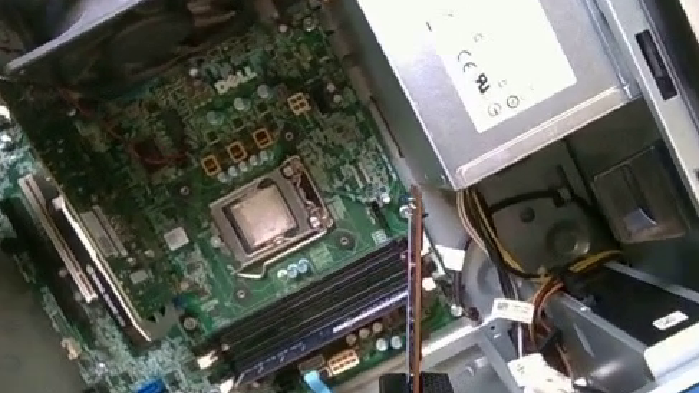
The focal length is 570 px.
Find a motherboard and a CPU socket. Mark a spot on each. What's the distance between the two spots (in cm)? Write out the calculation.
Motherboard: at (203, 223), depth ≈ 36.3 cm
CPU socket: at (276, 214), depth ≈ 35.8 cm
Offset in the image plane ≈ 4.8 cm
Depth offset = 36.3 − 35.8 = 0.5 cm
Distance = √(offset in the image plane² + depth offset²) = √(4.8² + 0.5²) = 4.8 cm
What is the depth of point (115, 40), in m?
0.241
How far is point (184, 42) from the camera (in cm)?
28.3
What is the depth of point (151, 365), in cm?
37.1
